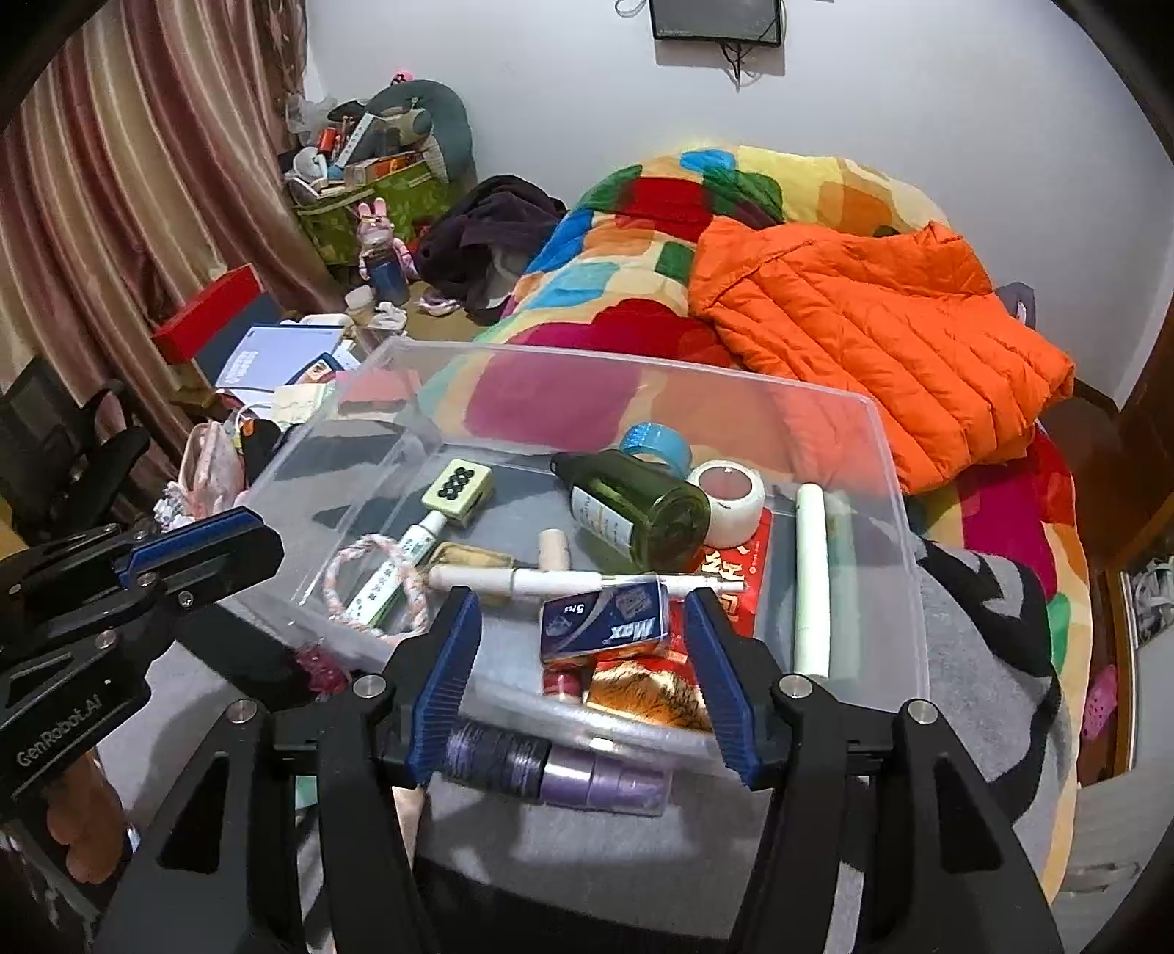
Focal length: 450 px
Input: What's the grasp width for the green bottle? Report lengths in cm.
Output: 3.7 cm
Input: Depth-wise, the green bottle or the tape roll seen at (735, 492): which comes first?
Output: The green bottle
Input: how far away is the white tube seen at (813, 588) from the camera in this shot
Report lengths in cm.
Output: 17.8 cm
Input: How far apart are the white pen seen at (499, 581) and the tape roll seen at (735, 492) in real space, point to point? Report lengths in cm.
Output: 11.2 cm
